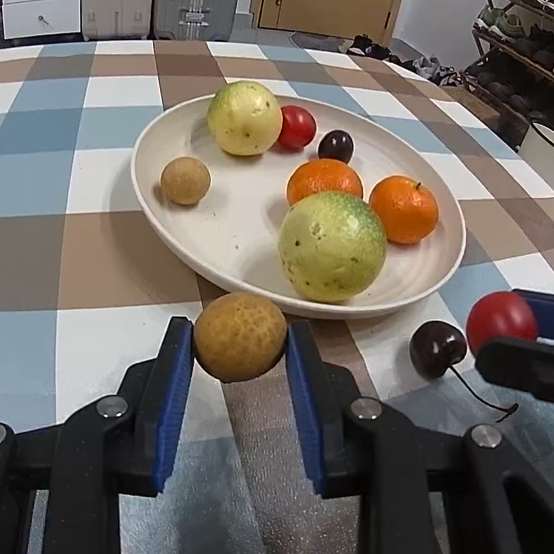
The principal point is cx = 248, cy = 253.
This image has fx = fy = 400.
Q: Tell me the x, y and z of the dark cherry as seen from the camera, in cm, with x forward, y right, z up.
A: (18.5, 10.2, -6.4)
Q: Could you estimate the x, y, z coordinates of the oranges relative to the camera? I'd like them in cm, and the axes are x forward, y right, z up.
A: (24.6, 10.6, 1.0)
